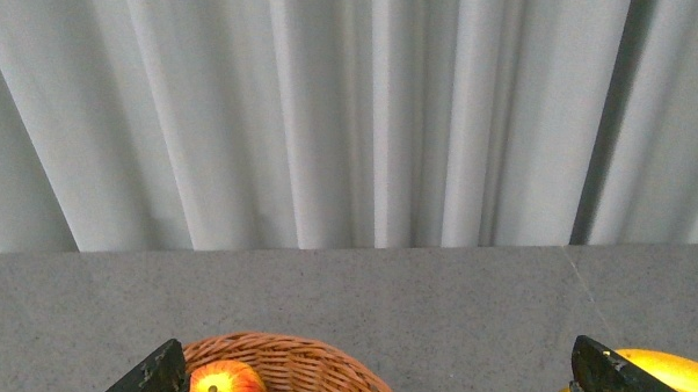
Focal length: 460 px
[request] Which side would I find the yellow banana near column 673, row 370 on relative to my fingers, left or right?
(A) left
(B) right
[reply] (B) right
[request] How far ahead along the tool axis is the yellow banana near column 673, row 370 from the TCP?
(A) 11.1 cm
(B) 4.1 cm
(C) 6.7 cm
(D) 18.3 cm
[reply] (D) 18.3 cm
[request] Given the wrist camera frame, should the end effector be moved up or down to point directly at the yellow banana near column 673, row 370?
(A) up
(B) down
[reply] (B) down
